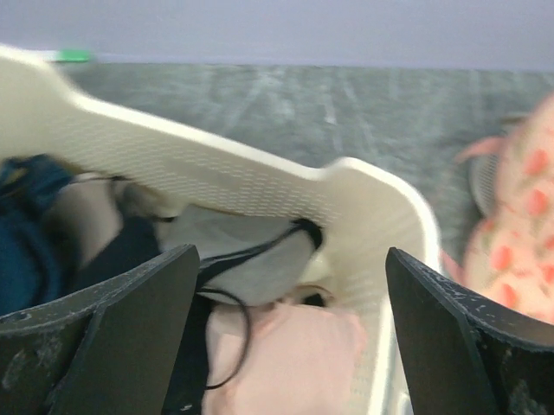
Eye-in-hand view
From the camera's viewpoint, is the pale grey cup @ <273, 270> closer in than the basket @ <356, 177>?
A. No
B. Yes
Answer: A
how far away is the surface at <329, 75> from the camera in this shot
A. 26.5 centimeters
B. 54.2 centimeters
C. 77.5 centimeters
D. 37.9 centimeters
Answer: B
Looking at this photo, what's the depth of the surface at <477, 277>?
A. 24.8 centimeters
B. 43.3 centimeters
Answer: B
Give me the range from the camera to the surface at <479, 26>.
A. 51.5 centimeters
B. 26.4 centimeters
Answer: A
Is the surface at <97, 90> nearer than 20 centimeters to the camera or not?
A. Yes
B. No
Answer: B
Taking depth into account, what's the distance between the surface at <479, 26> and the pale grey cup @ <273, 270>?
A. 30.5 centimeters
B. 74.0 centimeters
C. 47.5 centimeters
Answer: C
